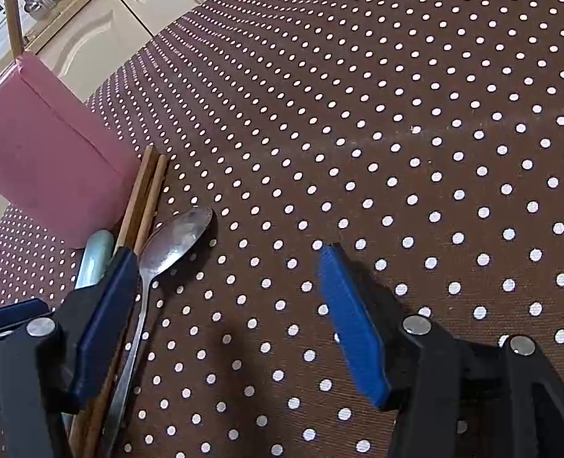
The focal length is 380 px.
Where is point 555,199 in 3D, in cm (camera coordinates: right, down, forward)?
(9.2, -0.4, 10.3)

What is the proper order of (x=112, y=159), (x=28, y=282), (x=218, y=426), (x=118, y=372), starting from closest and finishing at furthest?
(x=218, y=426), (x=118, y=372), (x=112, y=159), (x=28, y=282)

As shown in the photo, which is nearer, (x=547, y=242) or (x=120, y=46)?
(x=547, y=242)

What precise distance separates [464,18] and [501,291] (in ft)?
0.47

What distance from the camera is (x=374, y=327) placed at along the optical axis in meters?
0.09

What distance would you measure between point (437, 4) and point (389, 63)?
57mm

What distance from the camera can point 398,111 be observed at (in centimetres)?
15.8

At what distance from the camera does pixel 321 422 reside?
0.359 feet

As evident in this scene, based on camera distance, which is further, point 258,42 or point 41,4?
point 41,4

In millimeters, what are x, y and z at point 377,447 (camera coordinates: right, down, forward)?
(30, 65, 97)

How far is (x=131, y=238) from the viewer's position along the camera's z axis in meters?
0.20

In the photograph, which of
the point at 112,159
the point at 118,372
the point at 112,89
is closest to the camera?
the point at 118,372

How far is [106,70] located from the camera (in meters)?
1.09

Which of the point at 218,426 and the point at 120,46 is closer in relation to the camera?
the point at 218,426

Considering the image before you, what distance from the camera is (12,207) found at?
0.35 m

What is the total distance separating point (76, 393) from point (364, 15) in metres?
0.24

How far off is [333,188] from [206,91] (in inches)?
5.88

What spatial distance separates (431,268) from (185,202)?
0.13m

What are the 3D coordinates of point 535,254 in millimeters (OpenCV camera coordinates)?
(79, 12, 100)

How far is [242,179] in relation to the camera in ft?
0.61

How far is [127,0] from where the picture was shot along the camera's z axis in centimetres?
102.4

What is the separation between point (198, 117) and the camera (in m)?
0.24

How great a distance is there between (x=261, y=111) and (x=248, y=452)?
173 millimetres
